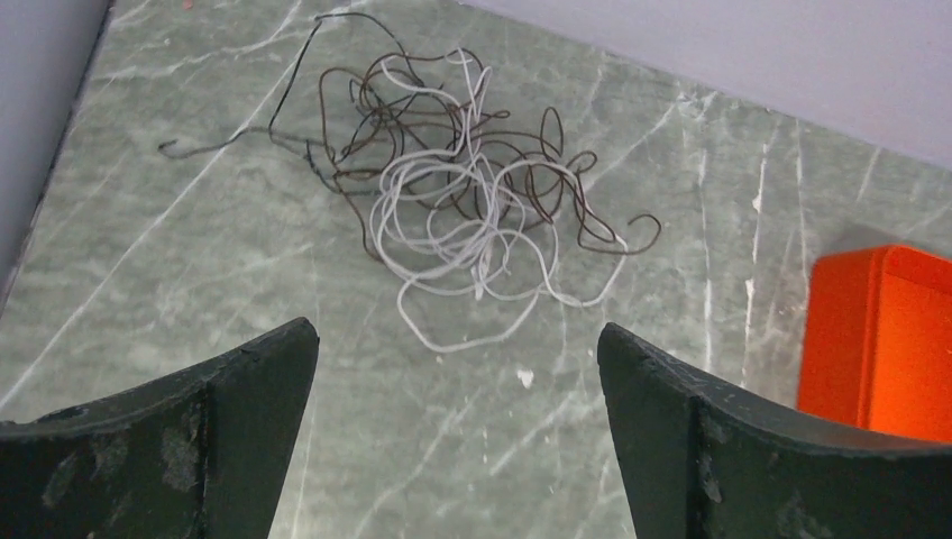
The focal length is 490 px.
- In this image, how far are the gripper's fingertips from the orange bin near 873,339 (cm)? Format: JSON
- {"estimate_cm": 35.7}
